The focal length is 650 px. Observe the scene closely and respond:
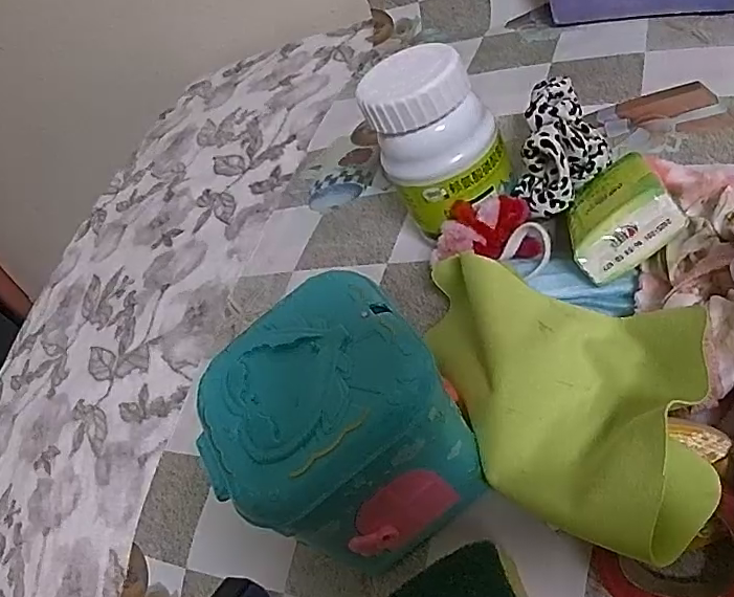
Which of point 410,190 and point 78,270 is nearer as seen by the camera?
point 410,190

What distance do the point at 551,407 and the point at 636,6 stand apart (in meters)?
0.346

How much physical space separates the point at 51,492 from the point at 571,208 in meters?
0.380

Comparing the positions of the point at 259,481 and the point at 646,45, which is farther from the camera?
the point at 646,45

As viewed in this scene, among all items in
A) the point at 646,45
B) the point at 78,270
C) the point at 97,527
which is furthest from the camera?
the point at 78,270

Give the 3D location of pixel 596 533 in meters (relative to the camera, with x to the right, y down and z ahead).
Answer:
(0.067, 0.070, 0.173)

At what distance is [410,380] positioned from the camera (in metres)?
0.195

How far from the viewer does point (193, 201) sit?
0.536m

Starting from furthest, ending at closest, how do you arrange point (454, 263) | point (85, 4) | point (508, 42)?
1. point (85, 4)
2. point (508, 42)
3. point (454, 263)

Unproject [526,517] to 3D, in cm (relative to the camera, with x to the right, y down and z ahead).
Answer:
(6.0, 8.5, 23.3)

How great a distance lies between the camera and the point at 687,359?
19.6 cm

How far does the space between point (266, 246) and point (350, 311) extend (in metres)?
0.225

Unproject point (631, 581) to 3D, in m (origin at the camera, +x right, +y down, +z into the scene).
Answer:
(0.083, 0.092, 0.180)

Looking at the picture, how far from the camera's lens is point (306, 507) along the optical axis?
0.627 feet

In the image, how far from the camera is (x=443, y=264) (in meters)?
0.282

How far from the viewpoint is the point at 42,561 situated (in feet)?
1.202

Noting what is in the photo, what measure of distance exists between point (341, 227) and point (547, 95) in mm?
156

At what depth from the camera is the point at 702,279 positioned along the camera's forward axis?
21.5cm

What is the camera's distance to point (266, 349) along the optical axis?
0.747ft

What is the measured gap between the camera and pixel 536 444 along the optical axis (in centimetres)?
22.1

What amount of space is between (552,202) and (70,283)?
0.471 meters

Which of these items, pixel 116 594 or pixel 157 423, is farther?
pixel 157 423

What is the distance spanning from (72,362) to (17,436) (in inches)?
3.13
